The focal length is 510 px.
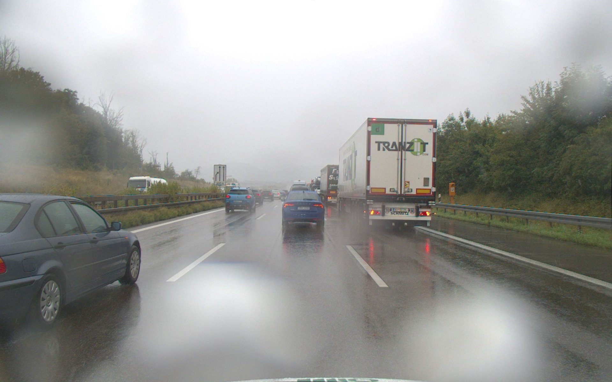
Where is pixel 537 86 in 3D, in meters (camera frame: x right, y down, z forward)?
(14.26, -6.10, 32.35)

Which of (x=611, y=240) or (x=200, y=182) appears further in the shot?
(x=200, y=182)

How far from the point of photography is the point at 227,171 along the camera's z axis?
52793 millimetres

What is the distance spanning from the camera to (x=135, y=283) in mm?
8046

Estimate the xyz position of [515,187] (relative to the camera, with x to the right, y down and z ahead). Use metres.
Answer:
(12.68, -0.02, 31.96)

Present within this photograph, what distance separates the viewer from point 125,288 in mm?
7737

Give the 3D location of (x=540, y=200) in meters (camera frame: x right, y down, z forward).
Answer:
(12.56, 0.64, 28.15)

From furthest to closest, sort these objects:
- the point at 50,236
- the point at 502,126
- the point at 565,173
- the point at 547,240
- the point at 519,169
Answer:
the point at 502,126
the point at 519,169
the point at 565,173
the point at 547,240
the point at 50,236

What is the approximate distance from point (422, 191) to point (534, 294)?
1136cm

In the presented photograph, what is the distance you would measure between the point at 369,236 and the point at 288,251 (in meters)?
3.33

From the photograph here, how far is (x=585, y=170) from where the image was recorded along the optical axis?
22370 mm

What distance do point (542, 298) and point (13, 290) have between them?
656 cm

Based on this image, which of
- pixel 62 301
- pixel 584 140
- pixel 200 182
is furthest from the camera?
pixel 200 182

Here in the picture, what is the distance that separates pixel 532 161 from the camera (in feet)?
95.5

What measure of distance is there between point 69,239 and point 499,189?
3345cm

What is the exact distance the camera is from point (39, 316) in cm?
516

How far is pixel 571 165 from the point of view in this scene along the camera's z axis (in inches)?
944

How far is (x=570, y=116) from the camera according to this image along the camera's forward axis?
25.4 m

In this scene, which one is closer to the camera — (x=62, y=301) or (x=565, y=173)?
(x=62, y=301)

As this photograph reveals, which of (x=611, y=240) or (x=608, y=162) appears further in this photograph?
(x=608, y=162)

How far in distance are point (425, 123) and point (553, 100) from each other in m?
11.4

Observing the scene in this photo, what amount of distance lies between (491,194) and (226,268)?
1101 inches

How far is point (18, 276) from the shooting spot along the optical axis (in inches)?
185
